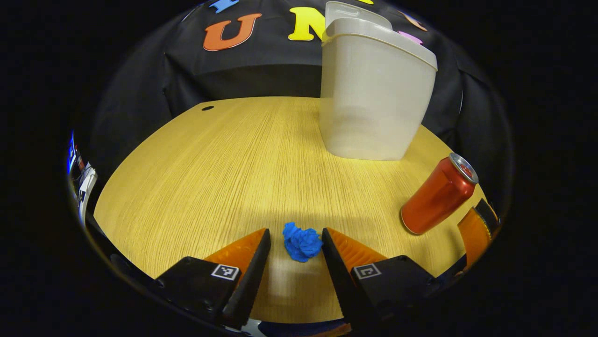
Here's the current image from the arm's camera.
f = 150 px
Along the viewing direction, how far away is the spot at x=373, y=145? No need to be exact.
9 inches, roughly.
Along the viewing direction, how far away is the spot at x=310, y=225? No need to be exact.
6 inches, roughly.
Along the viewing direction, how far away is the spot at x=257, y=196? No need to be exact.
7 inches, roughly.
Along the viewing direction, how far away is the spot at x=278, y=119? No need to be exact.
14 inches, roughly.
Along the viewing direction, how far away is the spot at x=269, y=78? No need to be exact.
19 inches, roughly.
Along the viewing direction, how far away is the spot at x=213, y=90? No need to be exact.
20 inches, roughly.
